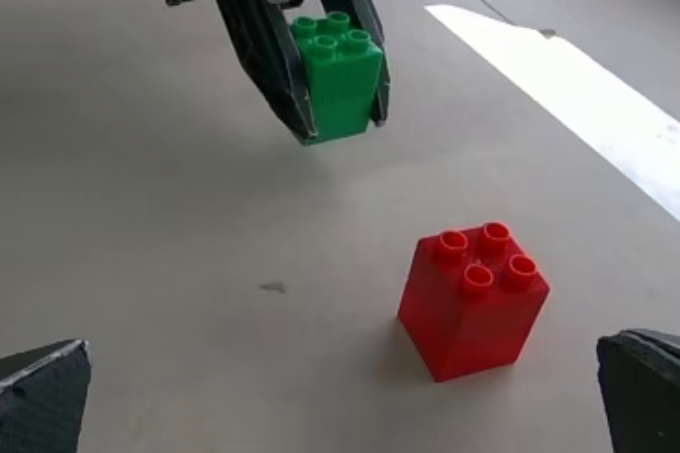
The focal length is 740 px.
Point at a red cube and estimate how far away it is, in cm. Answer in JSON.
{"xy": [474, 296], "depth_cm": 21.0}
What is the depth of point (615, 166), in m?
0.315
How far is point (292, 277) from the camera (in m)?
0.258
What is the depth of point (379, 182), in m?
0.298
